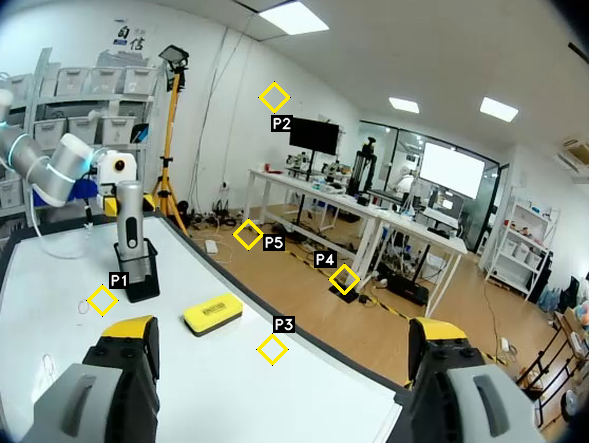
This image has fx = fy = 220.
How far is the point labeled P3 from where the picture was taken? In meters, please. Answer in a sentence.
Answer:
The point labeled P3 sits about 0.328 meters away.
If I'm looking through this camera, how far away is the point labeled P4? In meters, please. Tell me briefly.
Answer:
Maybe 2.100 meters.
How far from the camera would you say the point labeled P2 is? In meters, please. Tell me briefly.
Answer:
Around 3.120 meters.
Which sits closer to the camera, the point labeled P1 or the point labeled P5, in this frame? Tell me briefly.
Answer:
Going with the point labeled P1.
